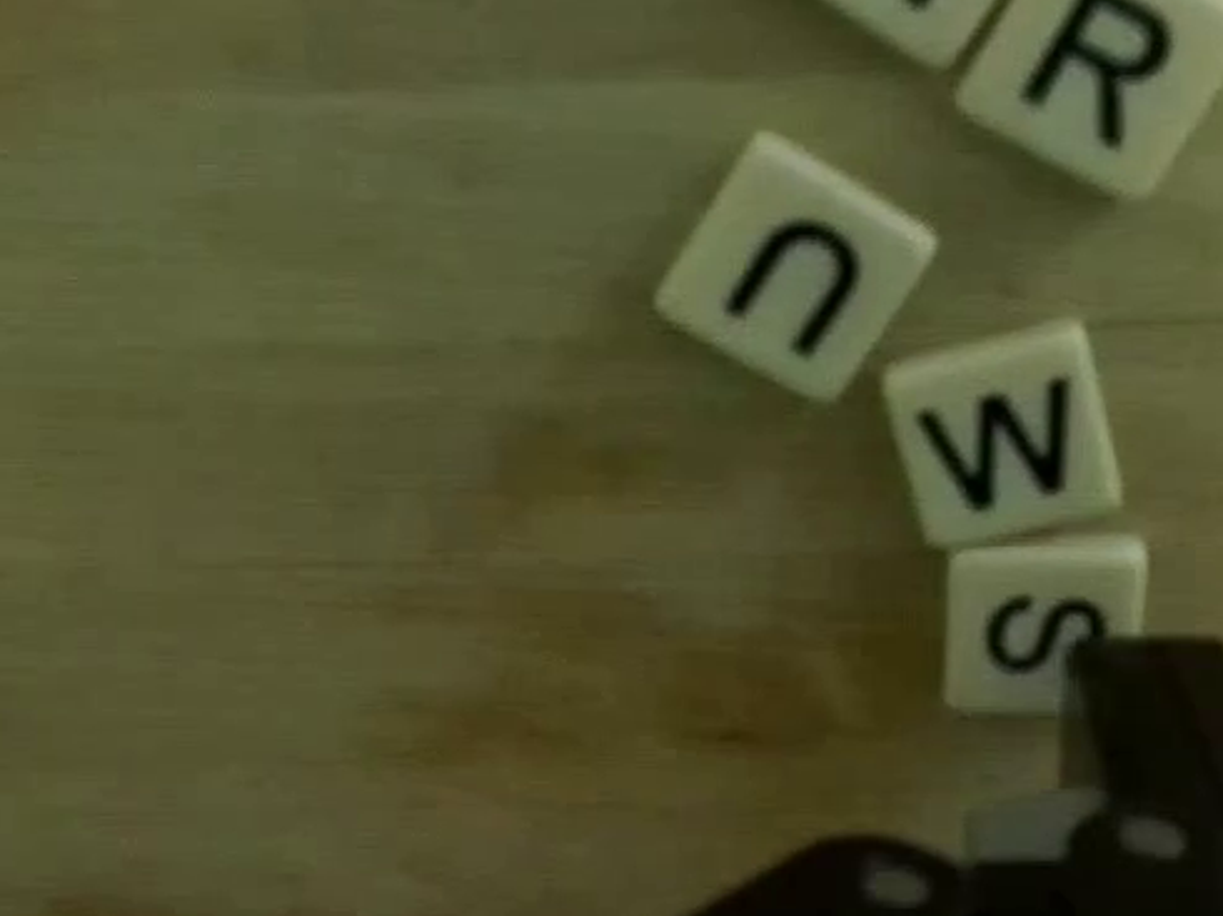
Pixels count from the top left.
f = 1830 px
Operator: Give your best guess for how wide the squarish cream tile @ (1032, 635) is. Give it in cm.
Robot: 1.9 centimetres
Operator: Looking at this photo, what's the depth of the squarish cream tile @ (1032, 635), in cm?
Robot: 17.8 centimetres
